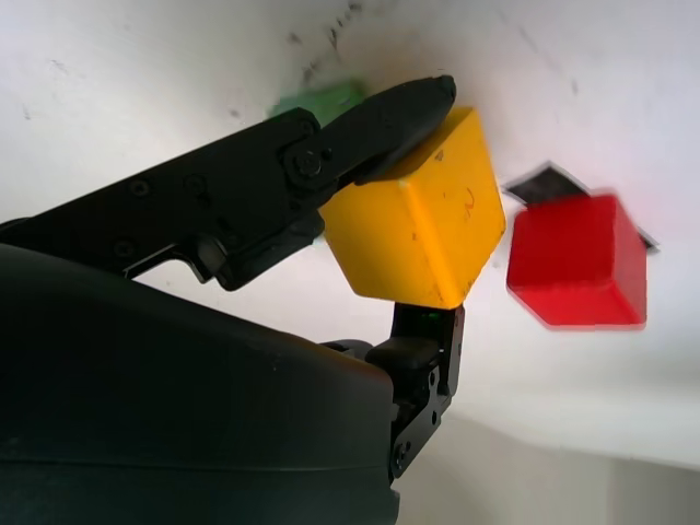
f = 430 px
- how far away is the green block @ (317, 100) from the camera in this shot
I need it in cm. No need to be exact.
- Depth: 19 centimetres.
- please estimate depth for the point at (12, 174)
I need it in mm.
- I'd estimate 394 millimetres.
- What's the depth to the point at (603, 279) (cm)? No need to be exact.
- The depth is 17 centimetres.
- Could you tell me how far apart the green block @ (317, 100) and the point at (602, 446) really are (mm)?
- Looks like 797 millimetres.
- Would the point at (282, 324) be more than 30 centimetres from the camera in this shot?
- yep
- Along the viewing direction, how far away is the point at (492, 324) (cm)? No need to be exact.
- Depth: 37 centimetres.
